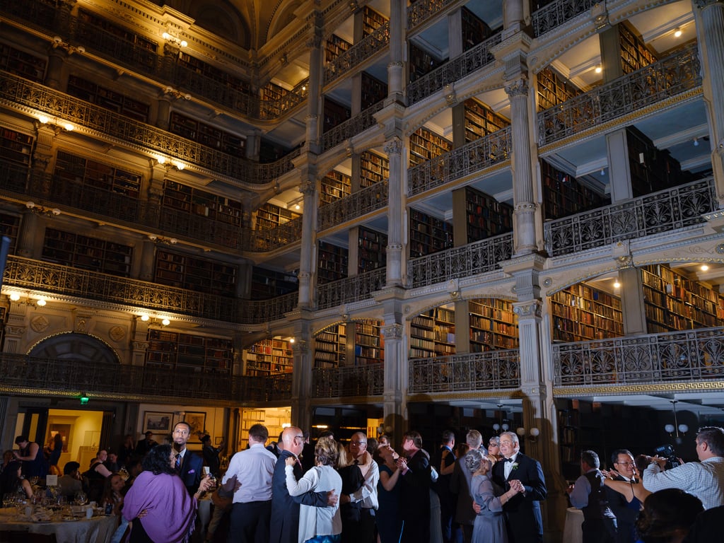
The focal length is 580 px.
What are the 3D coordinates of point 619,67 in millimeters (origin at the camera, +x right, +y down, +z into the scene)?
(4322, -3421, 9758)

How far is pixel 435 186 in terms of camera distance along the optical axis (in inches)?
487

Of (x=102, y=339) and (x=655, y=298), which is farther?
(x=102, y=339)

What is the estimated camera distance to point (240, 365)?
16828 mm

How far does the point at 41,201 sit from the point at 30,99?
2.44m

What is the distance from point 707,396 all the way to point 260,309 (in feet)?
38.6

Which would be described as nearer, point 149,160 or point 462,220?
point 462,220

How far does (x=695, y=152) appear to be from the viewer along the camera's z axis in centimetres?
1067

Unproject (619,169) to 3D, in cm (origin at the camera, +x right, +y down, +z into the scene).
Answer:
(421, -167, 952)

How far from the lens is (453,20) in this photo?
1290 centimetres

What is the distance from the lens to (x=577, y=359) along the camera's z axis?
368 inches

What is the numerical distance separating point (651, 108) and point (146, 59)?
13.0 meters

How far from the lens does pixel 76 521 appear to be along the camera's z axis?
17.0 ft

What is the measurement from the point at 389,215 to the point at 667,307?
5819 millimetres

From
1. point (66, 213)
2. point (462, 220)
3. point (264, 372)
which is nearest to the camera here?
point (462, 220)

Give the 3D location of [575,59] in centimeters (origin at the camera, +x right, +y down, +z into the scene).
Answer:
(422, -419, 1151)

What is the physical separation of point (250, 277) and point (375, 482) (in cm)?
1357

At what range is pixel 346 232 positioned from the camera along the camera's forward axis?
49.5 ft

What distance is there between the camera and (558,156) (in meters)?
10.8

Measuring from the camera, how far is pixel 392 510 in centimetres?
508

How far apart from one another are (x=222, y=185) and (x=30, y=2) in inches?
257

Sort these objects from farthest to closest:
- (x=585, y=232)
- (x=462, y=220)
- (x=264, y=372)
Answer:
(x=264, y=372)
(x=462, y=220)
(x=585, y=232)

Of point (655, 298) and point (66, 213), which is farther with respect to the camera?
point (66, 213)
